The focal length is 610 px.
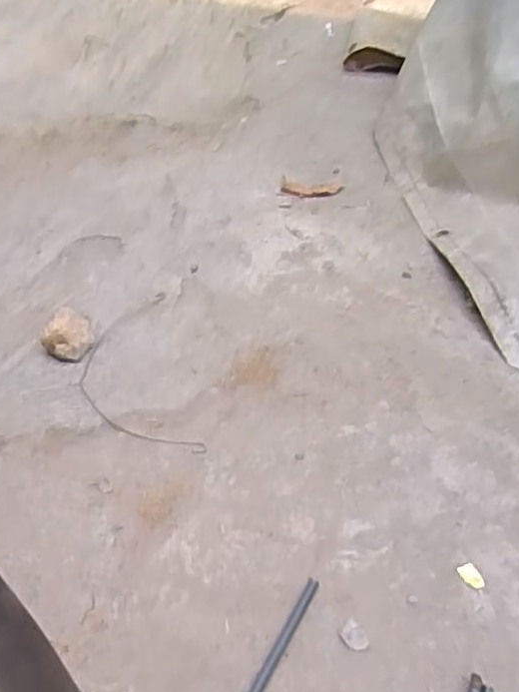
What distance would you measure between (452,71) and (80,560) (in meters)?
1.097

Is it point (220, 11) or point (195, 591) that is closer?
point (195, 591)

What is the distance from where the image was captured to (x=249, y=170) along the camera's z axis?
1272 mm

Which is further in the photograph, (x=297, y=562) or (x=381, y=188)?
(x=381, y=188)

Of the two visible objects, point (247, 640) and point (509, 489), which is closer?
point (247, 640)

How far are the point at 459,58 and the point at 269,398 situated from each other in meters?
0.837

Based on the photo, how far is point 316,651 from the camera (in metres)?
0.534

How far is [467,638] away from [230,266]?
62.4 centimetres

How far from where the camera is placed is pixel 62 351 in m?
0.776

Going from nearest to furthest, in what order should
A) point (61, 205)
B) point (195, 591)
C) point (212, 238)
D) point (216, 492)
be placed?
point (195, 591)
point (216, 492)
point (212, 238)
point (61, 205)

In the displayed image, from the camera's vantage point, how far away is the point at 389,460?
2.268 ft

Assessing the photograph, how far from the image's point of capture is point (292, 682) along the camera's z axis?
1.684 ft

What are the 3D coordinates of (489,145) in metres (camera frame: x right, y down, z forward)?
(0.390, -0.342, 1.089)

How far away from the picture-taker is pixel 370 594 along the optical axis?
57.6 centimetres

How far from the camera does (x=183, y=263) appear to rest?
0.969 metres

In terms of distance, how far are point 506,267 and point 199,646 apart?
2.154 ft

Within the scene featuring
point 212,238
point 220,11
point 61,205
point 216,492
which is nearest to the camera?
point 216,492

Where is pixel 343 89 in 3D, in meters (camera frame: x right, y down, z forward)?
(0.192, -0.592, 1.451)

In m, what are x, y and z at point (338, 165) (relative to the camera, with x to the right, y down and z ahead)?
(0.159, -0.367, 1.272)

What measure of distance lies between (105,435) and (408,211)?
71.5 centimetres

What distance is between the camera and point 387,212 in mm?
1136

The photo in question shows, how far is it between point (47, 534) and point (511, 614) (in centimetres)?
44.6

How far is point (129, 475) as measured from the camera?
0.661 m
